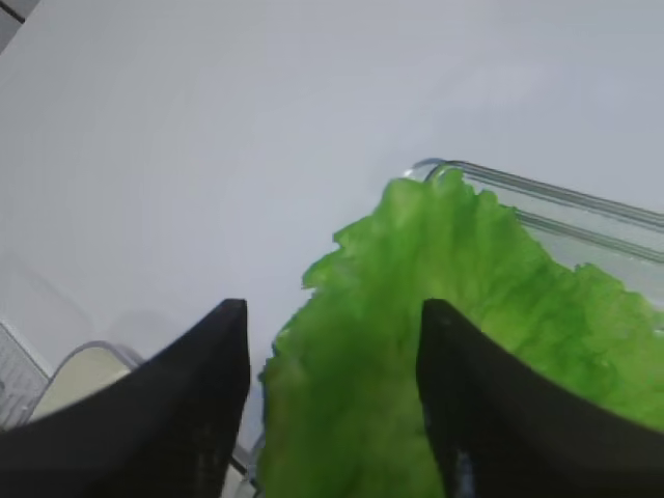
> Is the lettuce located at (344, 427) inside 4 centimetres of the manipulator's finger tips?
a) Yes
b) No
a) Yes
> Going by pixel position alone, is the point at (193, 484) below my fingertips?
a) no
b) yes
b) yes
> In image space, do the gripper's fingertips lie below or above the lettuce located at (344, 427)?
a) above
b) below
a) above
